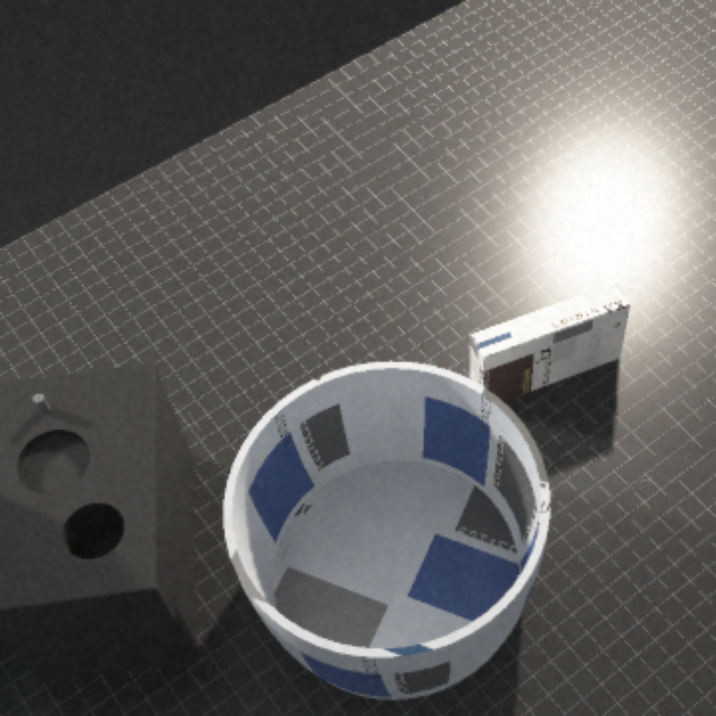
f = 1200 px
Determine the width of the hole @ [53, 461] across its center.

approx. 1 inch

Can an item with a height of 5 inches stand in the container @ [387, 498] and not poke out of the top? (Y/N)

N

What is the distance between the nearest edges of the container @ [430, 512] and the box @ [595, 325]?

approx. 1 inch

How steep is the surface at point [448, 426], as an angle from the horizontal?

approx. 84 deg

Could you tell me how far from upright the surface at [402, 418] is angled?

approx. 6 deg

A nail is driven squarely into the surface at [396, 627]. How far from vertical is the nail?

approx. 0 deg

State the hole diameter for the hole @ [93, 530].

approx. 1 inch

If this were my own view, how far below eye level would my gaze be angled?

approx. 57 deg

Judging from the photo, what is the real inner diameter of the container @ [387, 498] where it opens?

approx. 5 inches

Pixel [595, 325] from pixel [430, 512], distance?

approx. 4 inches

